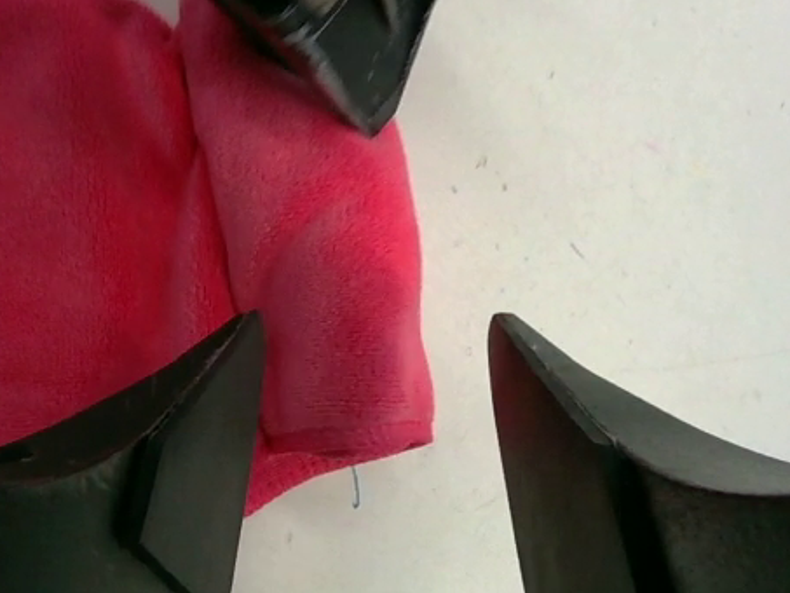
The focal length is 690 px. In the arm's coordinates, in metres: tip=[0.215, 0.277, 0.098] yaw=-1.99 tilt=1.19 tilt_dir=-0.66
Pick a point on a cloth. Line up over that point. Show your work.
Cloth: at (72, 180)
Where the gripper would land: (322, 342)
Offset right in the picture: about -0.059 m
Offset up in the picture: about 0.043 m
Picture right, in the arm's axes = (cos(yaw), sin(yaw)) = (cos(-1.99), sin(-1.99)) = (-0.407, -0.913)
Picture up, in the arm's axes = (-sin(yaw), cos(yaw)) = (0.913, -0.407)
Move = offset right * picture right + offset up * picture up = -0.059 * (-0.407, -0.913) + 0.043 * (0.913, -0.407) = (0.063, 0.036) m
Target = tip + move = (0.215, 0.277) + (0.063, 0.036) = (0.278, 0.313) m
Distance to move = sqrt(0.063^2 + 0.036^2) = 0.073 m
Lined up before moving (within 0.02 m)? 0.073 >= 0.02, so no
